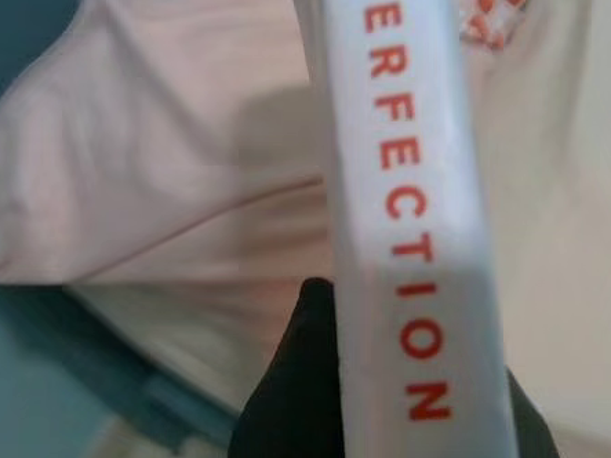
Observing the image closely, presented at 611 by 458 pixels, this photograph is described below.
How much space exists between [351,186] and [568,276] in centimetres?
30.9

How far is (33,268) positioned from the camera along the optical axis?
36.8 cm

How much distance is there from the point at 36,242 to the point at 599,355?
0.340 metres

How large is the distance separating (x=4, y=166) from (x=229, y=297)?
0.580 ft

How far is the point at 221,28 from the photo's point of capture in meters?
0.356

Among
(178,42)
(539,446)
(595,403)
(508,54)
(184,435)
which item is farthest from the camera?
(184,435)

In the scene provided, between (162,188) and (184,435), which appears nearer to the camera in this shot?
(162,188)

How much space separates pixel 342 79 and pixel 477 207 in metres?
0.022

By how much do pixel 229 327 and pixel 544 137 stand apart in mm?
269

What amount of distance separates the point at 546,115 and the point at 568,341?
201 millimetres

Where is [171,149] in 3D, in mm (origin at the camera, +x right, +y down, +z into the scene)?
(-75, -45, 322)

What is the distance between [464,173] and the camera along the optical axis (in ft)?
0.204

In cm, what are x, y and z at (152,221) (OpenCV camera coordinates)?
(-8.6, -0.4, 32.2)

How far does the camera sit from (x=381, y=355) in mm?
60

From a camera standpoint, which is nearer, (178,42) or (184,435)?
(178,42)

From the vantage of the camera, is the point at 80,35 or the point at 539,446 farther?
the point at 80,35

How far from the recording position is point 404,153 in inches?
2.48

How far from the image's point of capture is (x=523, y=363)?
308 mm

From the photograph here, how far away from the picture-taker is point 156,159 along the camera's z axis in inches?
12.82

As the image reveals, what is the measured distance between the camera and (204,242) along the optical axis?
1.017 ft

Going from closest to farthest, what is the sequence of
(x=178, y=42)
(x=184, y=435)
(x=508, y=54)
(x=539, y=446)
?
(x=539, y=446) < (x=178, y=42) < (x=508, y=54) < (x=184, y=435)

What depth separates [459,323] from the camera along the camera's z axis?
0.059 m

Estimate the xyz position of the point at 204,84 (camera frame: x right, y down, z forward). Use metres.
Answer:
(-0.058, -0.084, 0.331)
